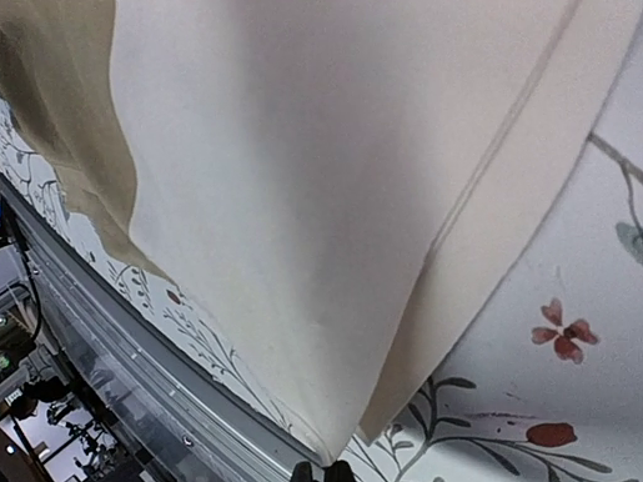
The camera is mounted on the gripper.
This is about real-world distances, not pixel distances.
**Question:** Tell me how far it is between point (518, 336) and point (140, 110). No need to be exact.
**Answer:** About 9 cm

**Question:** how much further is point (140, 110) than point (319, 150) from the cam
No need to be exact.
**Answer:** About 2 cm

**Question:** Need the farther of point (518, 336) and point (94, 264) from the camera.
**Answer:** Point (94, 264)

